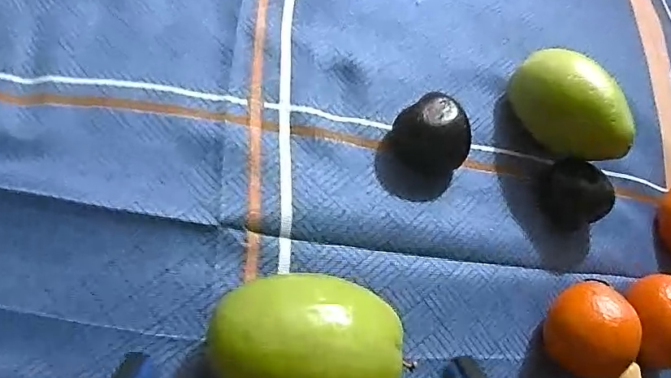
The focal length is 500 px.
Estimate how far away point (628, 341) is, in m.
0.136
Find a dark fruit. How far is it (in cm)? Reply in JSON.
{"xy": [577, 195], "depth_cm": 16.1}
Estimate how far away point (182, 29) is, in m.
0.159
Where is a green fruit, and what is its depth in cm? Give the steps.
Position in the image: (297, 345)
Edge pixels: (207, 348), (401, 348)
Size in pixels = 401 - 207 = 194 px
True size ≈ 4.8 cm
Distance = focal length × true size / size in pixels = 500 × 4.8 / 194 = 12.4 cm
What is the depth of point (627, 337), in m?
0.136
